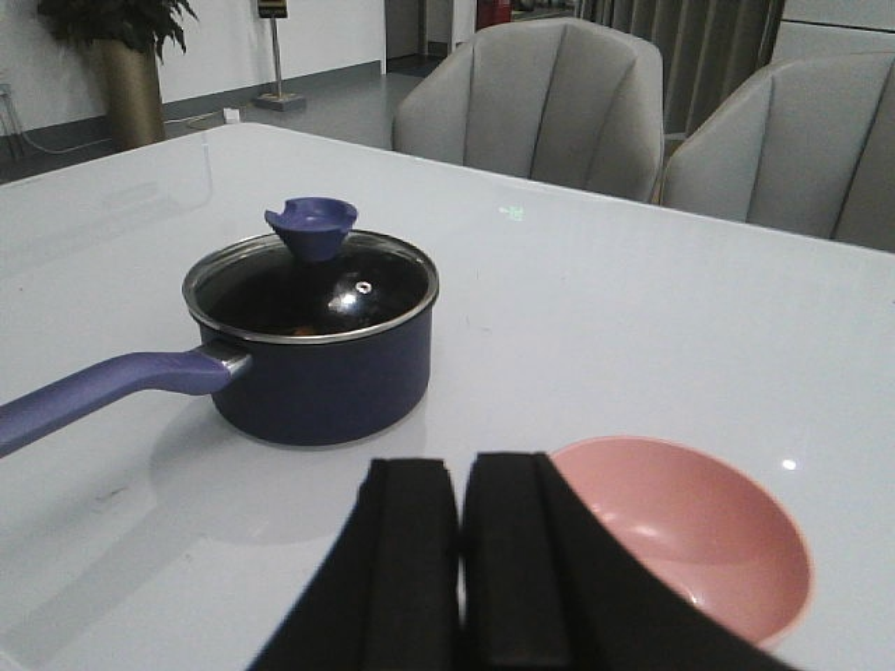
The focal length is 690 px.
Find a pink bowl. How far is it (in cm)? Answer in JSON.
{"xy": [697, 523], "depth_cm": 37.3}
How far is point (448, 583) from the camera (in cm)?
8.2
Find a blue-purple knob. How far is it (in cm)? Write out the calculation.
Position in the image: (312, 227)
Edges: (273, 229), (348, 229)
Apparent size = 348 - 273 = 75 px
Physical size ~ 4.8 cm
Distance = focal length * physical size / apparent size = 690 * 4.8 / 75 = 44.2 cm
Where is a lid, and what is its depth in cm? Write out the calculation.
Position in the image: (355, 287)
Edges: (183, 294), (436, 282)
Apparent size = sqrt((436 - 183)**2 + (294 - 282)**2) = 253 px
Physical size ~ 16.7 cm
Distance = focal length * physical size / apparent size = 690 * 16.7 / 253 = 45.5 cm
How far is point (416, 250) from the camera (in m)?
0.526
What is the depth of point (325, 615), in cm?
7.5
